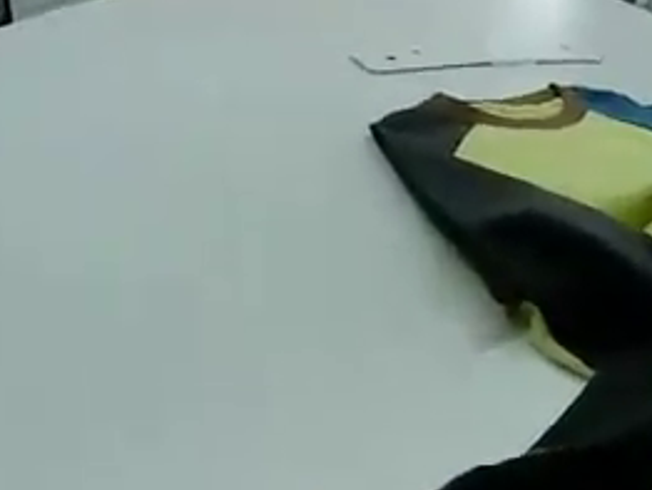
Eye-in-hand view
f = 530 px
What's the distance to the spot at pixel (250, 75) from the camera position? 45.0 cm
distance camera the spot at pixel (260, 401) 19.3 cm
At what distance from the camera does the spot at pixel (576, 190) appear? 28.5 cm
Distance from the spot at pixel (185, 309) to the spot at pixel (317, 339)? 6.4 cm
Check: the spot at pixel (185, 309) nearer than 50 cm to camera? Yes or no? yes
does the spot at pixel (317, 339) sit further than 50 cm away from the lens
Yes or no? no
